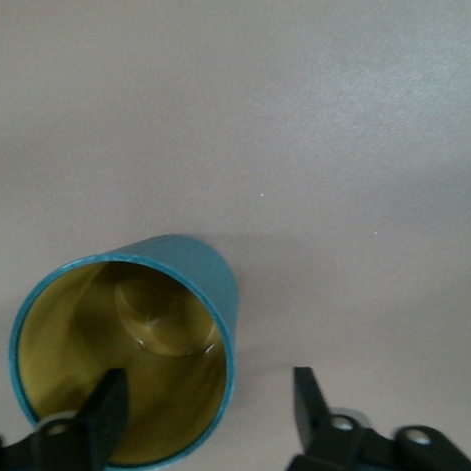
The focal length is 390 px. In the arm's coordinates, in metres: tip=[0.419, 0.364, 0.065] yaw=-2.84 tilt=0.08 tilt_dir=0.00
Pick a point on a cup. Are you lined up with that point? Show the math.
Cup: pixel (180, 342)
Where the gripper would land: (212, 374)
Offset right in the picture ~ -0.025 m
Offset up in the picture ~ -0.002 m
Picture right, in the arm's axes = (cos(yaw), sin(yaw)) = (cos(-2.84), sin(-2.84)) = (-0.955, -0.297)
Picture up, in the arm's axes = (-sin(yaw), cos(yaw)) = (0.297, -0.955)
Move = offset right * picture right + offset up * picture up = -0.025 * (-0.955, -0.297) + (-0.002) * (0.297, -0.955) = (0.023, 0.009) m
New position = tip + move = (0.419, 0.364) + (0.023, 0.009) = (0.442, 0.373) m
Length of the move = sqrt(0.023**2 + 0.009**2) = 0.025 m
Lined up (within 0.02 m)? 0.025 >= 0.02, so no
